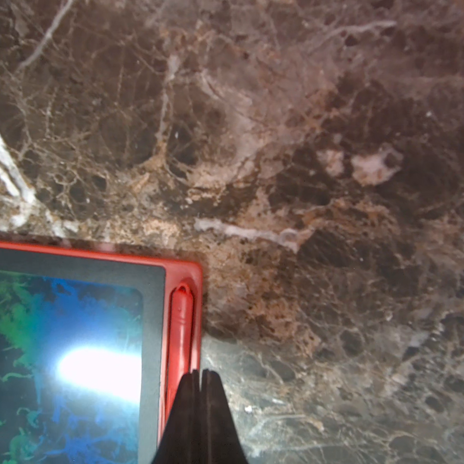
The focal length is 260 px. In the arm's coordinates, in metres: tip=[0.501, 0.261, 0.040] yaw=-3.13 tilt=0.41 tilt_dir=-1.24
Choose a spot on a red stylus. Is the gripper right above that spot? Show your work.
Red stylus: at (181, 321)
Spot straight below the gripper: (203, 357)
Offset right in the picture ≈ -0.009 m
Offset up in the picture ≈ 0.017 m
Picture right, in the arm's axes = (cos(yaw), sin(yaw)) = (cos(-3.13), sin(-3.13)) = (-1.000, -0.012)
Picture up, in the arm's axes = (-sin(yaw), cos(yaw)) = (0.012, -1.000)
Move = offset right × picture right + offset up × picture up = -0.009 × (-1.000, -0.012) + 0.017 × (0.012, -1.000) = (0.009, -0.017) m
New position = tip + move = (0.501, 0.261) + (0.009, -0.017) = (0.510, 0.244) m
Length of the move = √(0.009² + (-0.017)²) = 0.019 m
Lined up (within 0.02 m)? 0.019 < 0.02, so yes
